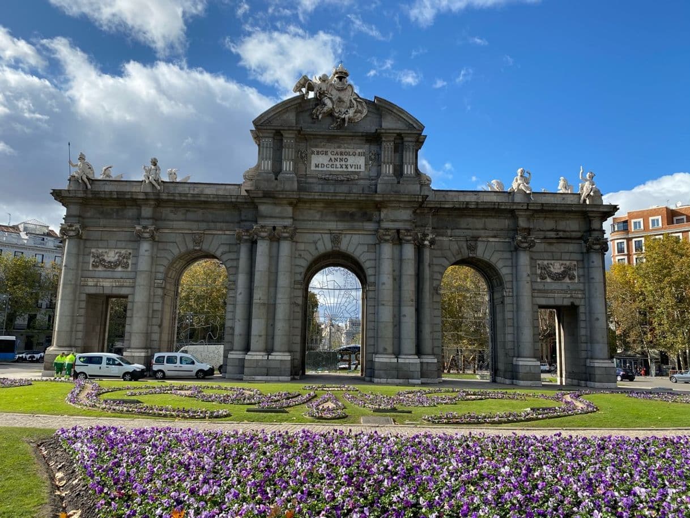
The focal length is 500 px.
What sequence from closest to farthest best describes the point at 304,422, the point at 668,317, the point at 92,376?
the point at 304,422 → the point at 92,376 → the point at 668,317

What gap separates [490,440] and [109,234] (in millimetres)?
29023

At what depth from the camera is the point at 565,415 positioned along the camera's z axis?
58.7ft

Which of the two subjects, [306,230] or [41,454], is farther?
[306,230]

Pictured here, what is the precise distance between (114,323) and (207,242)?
40768mm

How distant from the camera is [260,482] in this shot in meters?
8.47

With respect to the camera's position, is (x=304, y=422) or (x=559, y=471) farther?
(x=304, y=422)

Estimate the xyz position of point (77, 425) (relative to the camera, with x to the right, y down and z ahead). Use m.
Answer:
(-7.41, 4.61, 13.84)

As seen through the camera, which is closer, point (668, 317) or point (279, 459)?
point (279, 459)

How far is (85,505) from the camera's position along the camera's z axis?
27.4 feet

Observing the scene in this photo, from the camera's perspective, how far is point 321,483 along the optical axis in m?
8.52

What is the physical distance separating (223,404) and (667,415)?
16393mm

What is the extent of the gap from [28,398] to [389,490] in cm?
1743

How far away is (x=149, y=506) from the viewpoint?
7707 mm

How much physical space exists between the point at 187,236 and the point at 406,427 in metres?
22.5

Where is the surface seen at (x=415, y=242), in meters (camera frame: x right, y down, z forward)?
(4.46, -1.02, 31.52)

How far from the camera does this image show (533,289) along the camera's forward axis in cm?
3312

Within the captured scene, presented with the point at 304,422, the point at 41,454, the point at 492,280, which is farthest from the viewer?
the point at 492,280

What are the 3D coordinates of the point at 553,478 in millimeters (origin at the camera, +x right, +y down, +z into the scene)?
(3706, 3897, 8852)

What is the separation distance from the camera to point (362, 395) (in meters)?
21.9

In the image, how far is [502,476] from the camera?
8836 mm

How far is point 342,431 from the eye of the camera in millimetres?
12438

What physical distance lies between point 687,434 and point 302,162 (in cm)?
2462
